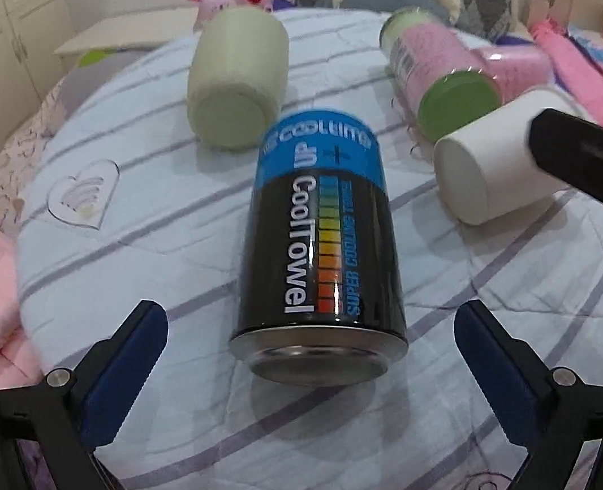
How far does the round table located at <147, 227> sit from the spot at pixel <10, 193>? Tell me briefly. Straight line: 108.8 centimetres.
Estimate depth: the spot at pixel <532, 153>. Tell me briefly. Estimated at 8.6 centimetres.
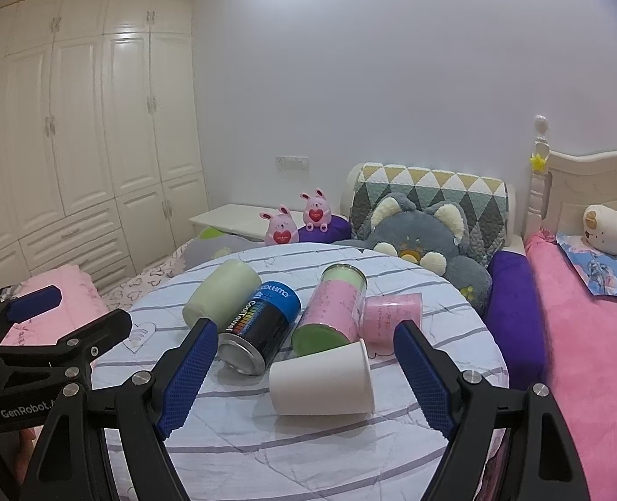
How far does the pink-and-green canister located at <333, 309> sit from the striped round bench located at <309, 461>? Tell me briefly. Straight line: 16.0 centimetres.
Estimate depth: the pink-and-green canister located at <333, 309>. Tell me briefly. Estimated at 28.8 centimetres.
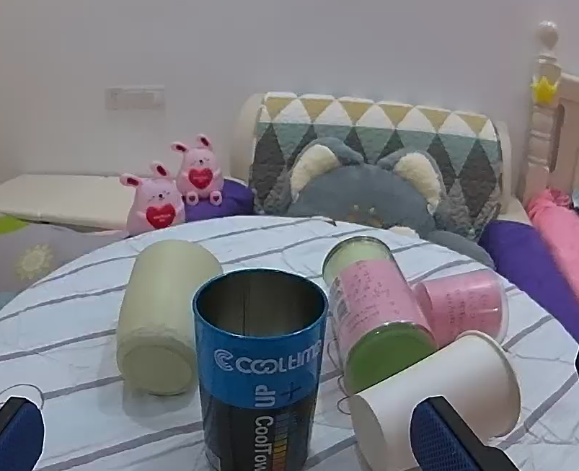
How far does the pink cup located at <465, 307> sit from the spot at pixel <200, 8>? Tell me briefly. Straight line: 128.3 centimetres.
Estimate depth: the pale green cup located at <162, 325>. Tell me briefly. Estimated at 27.5 centimetres.
